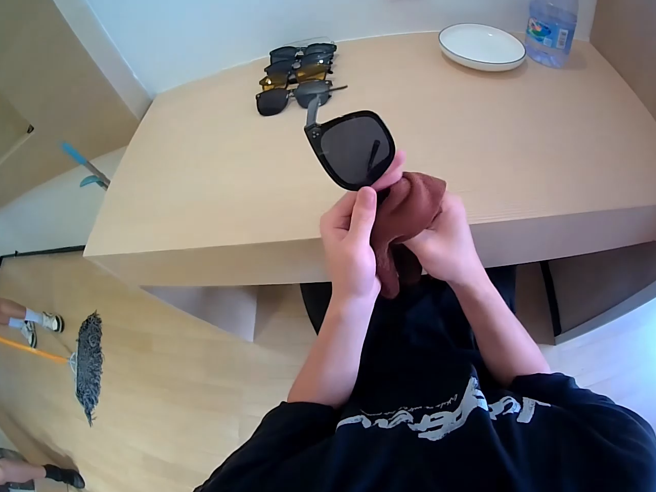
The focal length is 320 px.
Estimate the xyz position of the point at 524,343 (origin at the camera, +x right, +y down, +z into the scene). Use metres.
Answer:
(0.230, 0.119, 0.306)

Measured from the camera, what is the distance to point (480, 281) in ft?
0.926

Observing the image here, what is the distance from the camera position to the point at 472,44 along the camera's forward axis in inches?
17.46

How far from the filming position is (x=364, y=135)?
1.014 feet

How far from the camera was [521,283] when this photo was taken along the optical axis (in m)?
1.095

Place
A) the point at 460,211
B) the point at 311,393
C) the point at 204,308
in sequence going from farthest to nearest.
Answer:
the point at 204,308
the point at 311,393
the point at 460,211

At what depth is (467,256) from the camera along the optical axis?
27.5cm

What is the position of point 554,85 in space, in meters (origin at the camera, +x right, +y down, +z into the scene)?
(0.437, -0.300, 0.426)

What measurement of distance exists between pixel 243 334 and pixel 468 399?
0.959 metres

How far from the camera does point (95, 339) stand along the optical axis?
1235 mm

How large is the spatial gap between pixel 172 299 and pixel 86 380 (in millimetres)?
971

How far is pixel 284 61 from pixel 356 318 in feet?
1.703

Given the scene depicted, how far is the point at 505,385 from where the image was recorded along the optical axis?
30.6 centimetres

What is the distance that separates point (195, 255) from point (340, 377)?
4.314 ft

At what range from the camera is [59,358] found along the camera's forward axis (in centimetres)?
115.9

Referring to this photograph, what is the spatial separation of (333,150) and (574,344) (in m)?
1.052

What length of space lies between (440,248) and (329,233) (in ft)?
0.334

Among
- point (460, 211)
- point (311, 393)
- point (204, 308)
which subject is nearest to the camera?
point (460, 211)

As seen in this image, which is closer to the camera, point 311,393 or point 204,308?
point 311,393

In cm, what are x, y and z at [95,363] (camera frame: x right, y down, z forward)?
(-116.7, 61.3, 118.0)

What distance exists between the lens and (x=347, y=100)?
487 millimetres

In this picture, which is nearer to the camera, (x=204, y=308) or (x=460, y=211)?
(x=460, y=211)
